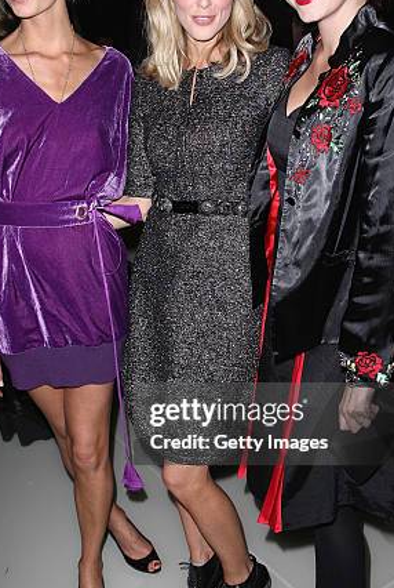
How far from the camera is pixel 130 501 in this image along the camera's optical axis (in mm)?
2643

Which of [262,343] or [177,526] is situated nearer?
[262,343]

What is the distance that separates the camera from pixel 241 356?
1.77 m

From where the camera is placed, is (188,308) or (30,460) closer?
(188,308)

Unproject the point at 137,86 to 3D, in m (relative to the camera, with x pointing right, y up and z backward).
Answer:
(-0.15, 0.52, -1.82)

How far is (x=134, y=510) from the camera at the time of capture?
102 inches

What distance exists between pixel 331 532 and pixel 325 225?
29.6 inches

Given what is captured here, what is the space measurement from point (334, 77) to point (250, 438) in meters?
0.90

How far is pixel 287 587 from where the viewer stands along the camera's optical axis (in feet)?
7.26

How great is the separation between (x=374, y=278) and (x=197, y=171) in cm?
50

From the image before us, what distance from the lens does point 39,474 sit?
2845mm

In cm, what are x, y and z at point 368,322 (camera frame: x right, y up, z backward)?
(35, -6, -146)

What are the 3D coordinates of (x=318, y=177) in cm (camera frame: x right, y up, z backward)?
(24, 23, -144)

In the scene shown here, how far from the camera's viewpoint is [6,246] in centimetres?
177

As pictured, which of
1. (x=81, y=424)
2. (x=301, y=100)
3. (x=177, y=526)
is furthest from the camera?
(x=177, y=526)

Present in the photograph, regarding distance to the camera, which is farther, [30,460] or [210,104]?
[30,460]

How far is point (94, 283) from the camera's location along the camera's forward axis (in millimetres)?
1822

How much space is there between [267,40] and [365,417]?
0.91 meters

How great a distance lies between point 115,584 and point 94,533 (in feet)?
1.02

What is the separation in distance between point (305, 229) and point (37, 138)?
27.0 inches

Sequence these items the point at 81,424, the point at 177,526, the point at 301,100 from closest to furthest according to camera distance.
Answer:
the point at 301,100, the point at 81,424, the point at 177,526

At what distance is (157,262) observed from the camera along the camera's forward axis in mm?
1770

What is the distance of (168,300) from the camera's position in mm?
1750
